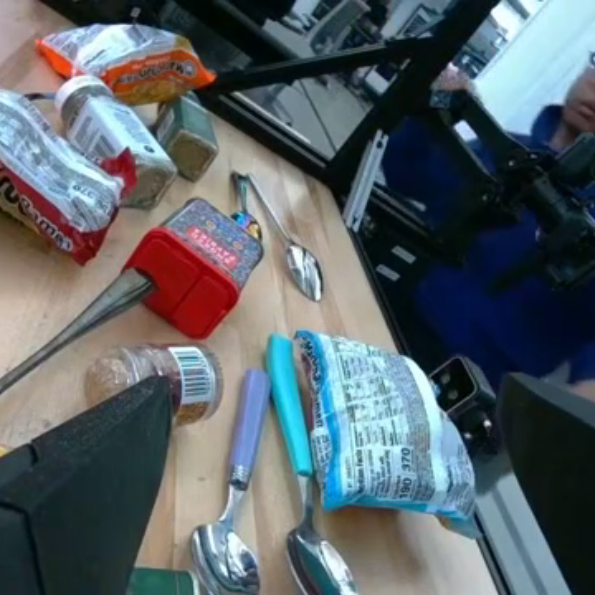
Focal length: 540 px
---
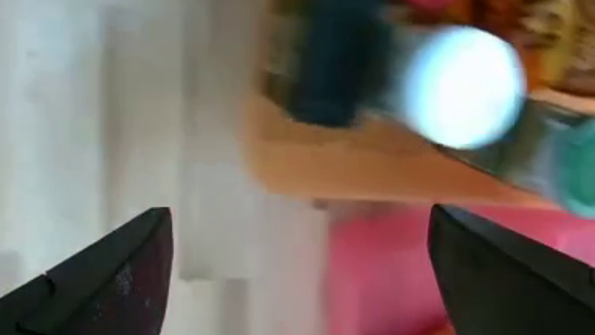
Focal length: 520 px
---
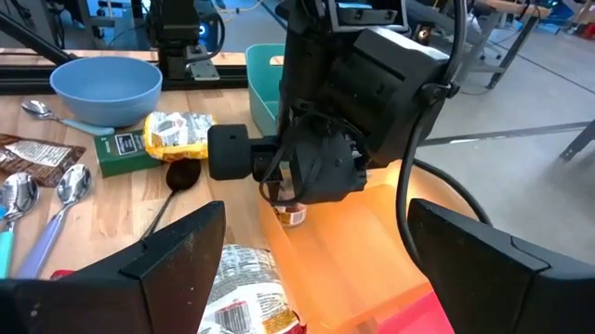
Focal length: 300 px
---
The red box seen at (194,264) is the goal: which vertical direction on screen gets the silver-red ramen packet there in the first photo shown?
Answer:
down
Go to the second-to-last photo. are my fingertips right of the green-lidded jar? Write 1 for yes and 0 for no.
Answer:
0
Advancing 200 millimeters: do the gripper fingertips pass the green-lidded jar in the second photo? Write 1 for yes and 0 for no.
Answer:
1
